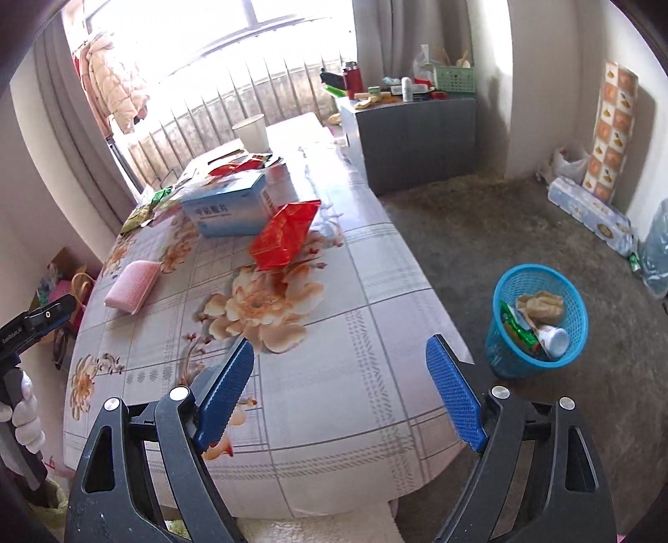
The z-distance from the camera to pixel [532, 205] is 88.7 cm.
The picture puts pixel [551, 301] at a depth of 45.6 cm.
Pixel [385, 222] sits 29.1 cm from the camera.
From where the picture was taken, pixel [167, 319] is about 27.0 cm away.
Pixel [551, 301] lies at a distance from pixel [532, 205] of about 67.6 cm.
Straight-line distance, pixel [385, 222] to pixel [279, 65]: 209.6 cm.
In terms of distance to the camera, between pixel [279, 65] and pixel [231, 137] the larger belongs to pixel [231, 137].
